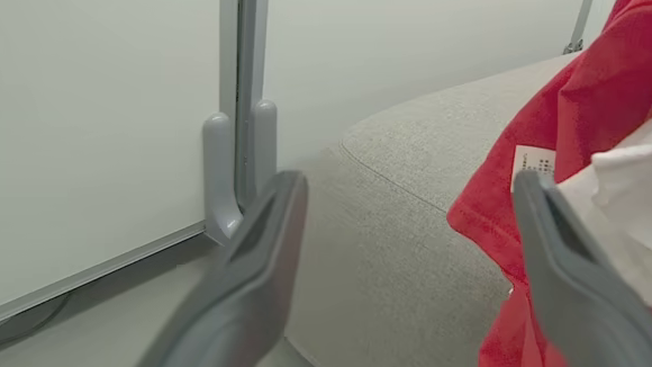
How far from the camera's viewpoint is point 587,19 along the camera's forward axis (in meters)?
1.458

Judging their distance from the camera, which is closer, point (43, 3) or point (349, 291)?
point (349, 291)

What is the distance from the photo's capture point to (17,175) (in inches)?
24.48

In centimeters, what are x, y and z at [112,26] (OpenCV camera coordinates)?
(-22.1, -16.6, 61.4)

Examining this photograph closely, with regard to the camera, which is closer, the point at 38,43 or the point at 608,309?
the point at 608,309

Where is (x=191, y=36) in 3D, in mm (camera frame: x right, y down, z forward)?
(-157, -176, 683)

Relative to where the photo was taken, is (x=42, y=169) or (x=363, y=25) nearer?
(x=42, y=169)

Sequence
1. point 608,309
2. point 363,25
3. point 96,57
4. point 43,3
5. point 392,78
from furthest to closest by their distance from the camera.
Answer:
point 392,78 → point 363,25 → point 96,57 → point 43,3 → point 608,309

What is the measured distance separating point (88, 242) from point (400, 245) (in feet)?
1.441

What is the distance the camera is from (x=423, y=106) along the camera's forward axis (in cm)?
57.3

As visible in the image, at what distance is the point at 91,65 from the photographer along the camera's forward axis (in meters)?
0.618

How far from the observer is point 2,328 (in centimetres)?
75.6

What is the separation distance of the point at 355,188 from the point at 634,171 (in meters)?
0.332

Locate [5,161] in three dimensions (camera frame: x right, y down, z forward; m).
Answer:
(-0.316, -0.023, 0.606)

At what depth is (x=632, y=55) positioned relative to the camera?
176mm

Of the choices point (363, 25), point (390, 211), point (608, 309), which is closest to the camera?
point (608, 309)

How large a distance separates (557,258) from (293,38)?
2.455 ft

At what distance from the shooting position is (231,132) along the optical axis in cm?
79.1

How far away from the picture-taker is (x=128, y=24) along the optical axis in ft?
2.051

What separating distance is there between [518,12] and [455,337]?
0.983m

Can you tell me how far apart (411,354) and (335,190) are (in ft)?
0.505

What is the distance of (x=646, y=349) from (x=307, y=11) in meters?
0.773

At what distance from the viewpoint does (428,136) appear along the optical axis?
498 mm
